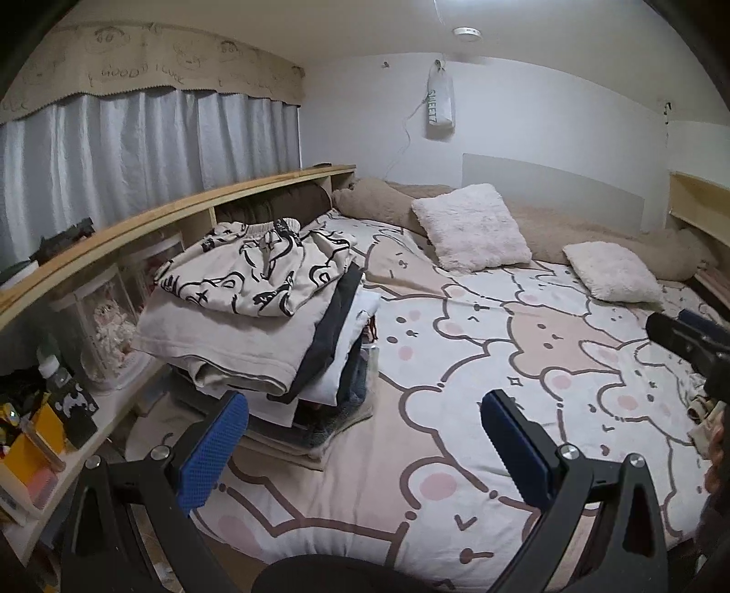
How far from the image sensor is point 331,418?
0.353 metres

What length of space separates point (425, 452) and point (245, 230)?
431 millimetres

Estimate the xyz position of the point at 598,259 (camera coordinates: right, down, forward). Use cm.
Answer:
(87.0, -19.4, 74.3)

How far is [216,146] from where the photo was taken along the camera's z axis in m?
0.796

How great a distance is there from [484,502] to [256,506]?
0.290 metres

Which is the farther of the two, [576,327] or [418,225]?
[418,225]

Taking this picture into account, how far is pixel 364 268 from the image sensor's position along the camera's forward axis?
32.74 inches

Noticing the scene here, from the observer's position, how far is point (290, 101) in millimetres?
1116

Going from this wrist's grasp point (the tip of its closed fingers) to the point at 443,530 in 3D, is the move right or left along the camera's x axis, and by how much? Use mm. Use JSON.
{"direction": "right", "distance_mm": 98}

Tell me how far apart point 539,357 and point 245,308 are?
0.574 m

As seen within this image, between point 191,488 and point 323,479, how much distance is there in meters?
0.305

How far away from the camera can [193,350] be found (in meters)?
0.248

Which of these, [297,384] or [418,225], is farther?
[418,225]

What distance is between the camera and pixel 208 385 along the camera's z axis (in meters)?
0.241

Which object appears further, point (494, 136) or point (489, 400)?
point (494, 136)

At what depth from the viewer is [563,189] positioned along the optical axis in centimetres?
106.5

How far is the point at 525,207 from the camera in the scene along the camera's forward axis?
107.8 centimetres

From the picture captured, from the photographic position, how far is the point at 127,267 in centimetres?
41.9

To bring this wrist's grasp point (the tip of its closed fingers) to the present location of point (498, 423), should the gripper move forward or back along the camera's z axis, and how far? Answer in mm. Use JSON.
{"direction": "back", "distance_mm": 42}

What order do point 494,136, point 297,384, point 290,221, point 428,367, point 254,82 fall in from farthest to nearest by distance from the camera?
point 494,136 → point 254,82 → point 428,367 → point 290,221 → point 297,384

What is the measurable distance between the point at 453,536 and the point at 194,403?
0.392m

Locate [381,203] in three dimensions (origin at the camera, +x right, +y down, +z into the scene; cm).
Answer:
(7.9, -44.7, 109.0)

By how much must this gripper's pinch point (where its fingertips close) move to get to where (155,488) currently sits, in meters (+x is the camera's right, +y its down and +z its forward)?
(-0.053, 0.011, -0.084)

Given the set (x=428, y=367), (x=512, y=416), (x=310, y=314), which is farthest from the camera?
(x=428, y=367)

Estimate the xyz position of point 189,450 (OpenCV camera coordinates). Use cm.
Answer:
(-5.2, 4.1, 6.4)

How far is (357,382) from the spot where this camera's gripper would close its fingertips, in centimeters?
29.9

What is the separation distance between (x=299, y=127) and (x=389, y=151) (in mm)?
537
